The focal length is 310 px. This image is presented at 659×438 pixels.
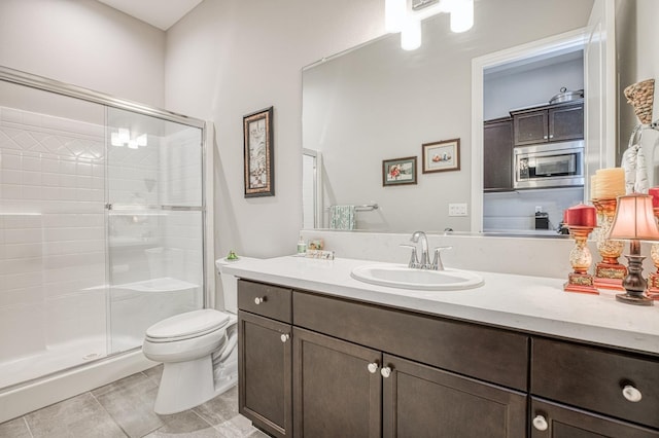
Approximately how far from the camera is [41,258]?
2299 mm

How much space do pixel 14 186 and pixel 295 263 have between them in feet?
7.14

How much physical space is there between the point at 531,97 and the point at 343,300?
1.09 meters

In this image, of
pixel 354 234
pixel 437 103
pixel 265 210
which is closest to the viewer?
pixel 437 103

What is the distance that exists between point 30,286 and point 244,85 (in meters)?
2.11

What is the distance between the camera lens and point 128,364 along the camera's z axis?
6.95 ft

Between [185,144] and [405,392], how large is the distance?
2.40 metres

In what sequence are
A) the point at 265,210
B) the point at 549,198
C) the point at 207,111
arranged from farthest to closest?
the point at 207,111 > the point at 265,210 > the point at 549,198

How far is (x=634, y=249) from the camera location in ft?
2.86

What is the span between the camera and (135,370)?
2.15 metres

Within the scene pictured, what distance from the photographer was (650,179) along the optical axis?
3.20 feet

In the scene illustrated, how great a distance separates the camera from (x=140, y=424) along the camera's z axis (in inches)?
63.6

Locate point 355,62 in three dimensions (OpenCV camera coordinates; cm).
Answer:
(15, -88, 175)

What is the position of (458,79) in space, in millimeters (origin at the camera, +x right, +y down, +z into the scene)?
(590, -637, 1428)

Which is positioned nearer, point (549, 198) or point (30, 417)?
point (549, 198)

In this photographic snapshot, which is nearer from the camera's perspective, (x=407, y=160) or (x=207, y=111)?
(x=407, y=160)

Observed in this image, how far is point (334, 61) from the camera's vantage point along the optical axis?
1.84 m

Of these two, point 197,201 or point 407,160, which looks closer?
point 407,160

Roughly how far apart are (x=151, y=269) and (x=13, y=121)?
139 cm

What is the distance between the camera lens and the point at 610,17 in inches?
41.6

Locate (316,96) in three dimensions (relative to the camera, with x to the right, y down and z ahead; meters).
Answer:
(-0.08, -0.75, 1.91)

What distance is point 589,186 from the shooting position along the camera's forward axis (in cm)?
114

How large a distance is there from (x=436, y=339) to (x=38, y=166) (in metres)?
2.93
